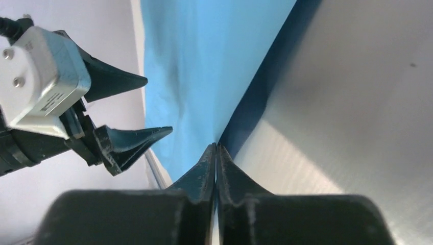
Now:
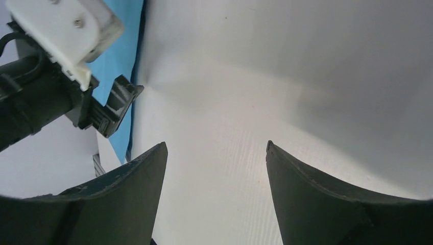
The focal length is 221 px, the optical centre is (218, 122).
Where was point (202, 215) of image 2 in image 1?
out of view
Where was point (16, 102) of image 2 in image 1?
moved
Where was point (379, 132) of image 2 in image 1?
out of view
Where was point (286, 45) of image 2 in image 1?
out of view
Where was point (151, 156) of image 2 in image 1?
on the gripper
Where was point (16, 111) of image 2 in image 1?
moved
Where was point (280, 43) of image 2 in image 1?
out of view
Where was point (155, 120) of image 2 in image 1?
hidden
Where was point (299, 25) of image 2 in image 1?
out of view
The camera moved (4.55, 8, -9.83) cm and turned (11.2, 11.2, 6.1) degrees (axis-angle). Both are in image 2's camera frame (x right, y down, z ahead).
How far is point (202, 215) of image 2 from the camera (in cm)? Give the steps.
In image 1: out of view, so can't triangulate
Depth ≈ 28.2 cm
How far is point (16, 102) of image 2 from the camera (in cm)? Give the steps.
In image 1: it moved, so can't triangulate
Depth ≈ 16.8 cm
